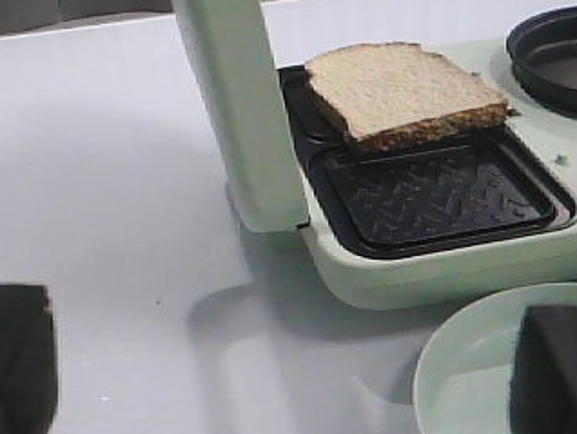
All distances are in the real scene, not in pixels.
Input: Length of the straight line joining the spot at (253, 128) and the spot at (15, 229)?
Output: 10.8 in.
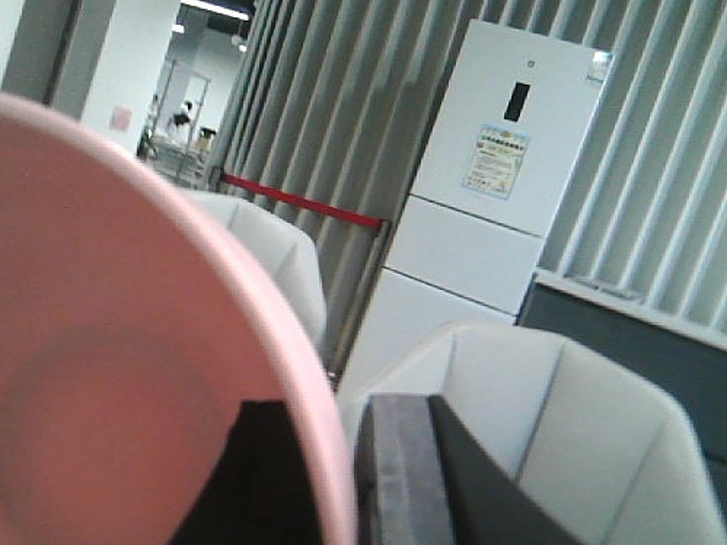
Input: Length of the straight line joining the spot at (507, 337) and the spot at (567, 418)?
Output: 5.2 in.
